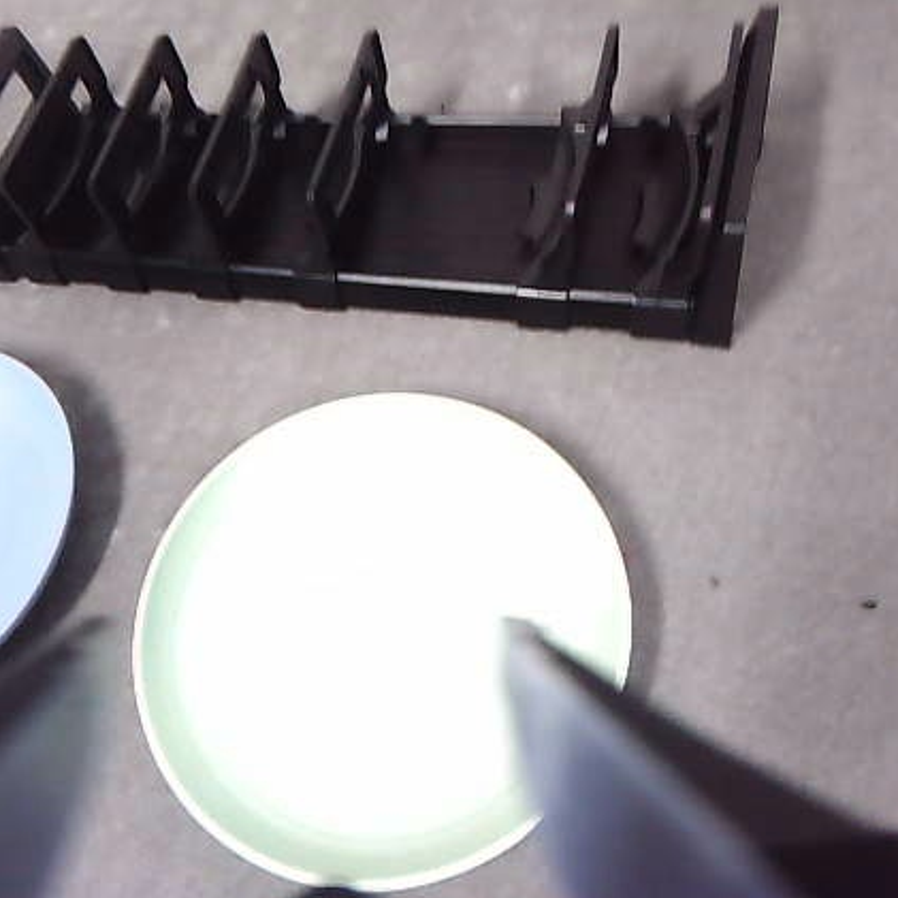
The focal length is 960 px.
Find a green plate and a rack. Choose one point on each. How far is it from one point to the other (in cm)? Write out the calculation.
Green plate: at (385, 632), depth ≈ 40.1 cm
Rack: at (359, 188), depth ≈ 49.3 cm
Difference across the image ≈ 21.1 cm
Depth difference = 49.3 - 40.1 = 9.2 cm
Total distance = sqrt(difference across the image^2 + depth difference^2) = sqrt(21.1^2 + 9.2^2) = 23.0 cm
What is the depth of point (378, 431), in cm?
44.0
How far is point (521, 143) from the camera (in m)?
0.484
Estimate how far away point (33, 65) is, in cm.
55.3
